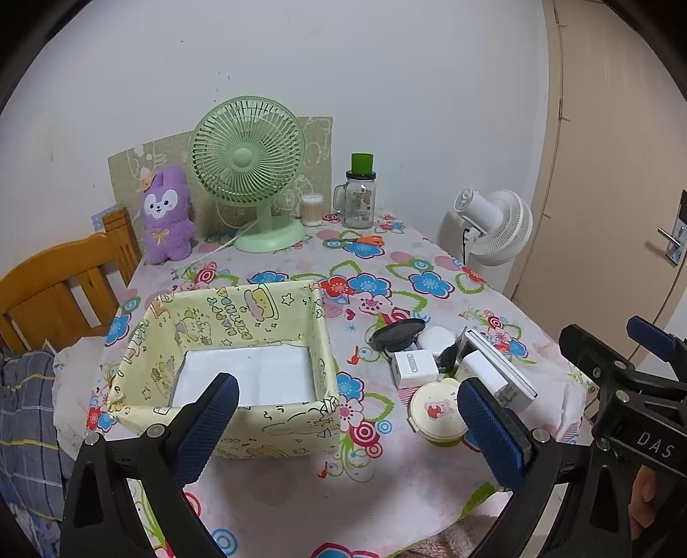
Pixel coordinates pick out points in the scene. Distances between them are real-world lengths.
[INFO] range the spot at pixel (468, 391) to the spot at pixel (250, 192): 18.2 in
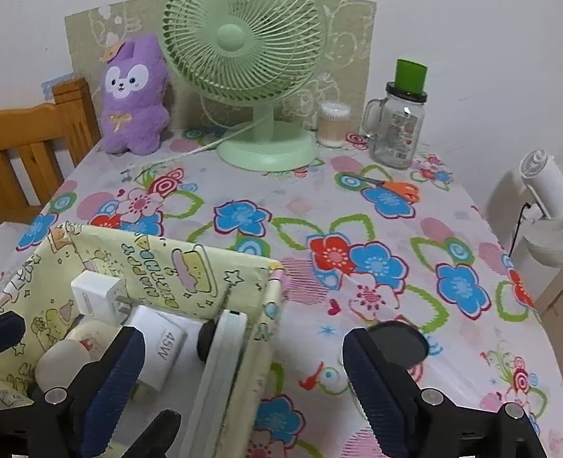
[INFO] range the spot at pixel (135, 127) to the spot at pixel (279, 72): 10.9 in
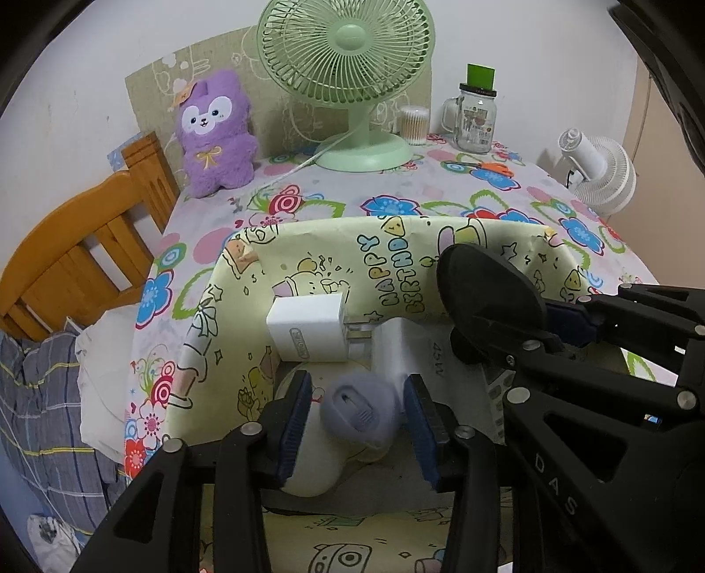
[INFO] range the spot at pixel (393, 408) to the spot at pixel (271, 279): 4.0 in
